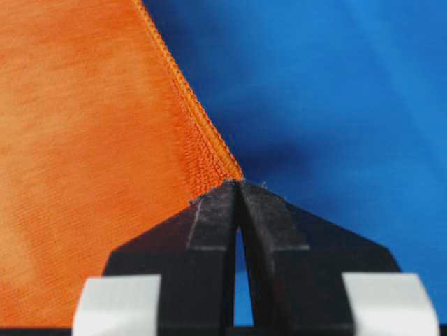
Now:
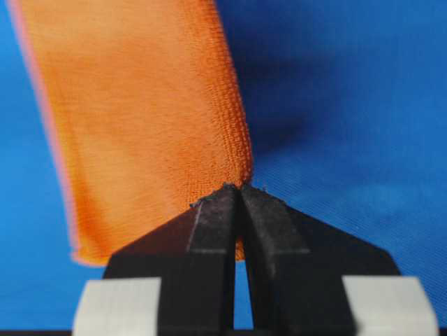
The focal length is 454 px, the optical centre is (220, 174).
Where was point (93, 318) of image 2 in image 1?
on the gripper
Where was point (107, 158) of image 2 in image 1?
out of view
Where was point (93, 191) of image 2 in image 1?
out of view
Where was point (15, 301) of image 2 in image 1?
out of view
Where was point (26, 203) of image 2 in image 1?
out of view
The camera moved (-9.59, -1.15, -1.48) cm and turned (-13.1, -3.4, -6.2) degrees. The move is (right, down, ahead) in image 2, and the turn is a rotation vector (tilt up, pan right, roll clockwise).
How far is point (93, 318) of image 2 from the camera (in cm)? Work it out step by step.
Match in image 1: it moves with the camera, so can't triangulate
Depth by eye ≈ 7.1 cm
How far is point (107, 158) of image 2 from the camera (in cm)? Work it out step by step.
Match in image 1: out of view, so can't triangulate
Depth by eye ≈ 23.1 cm
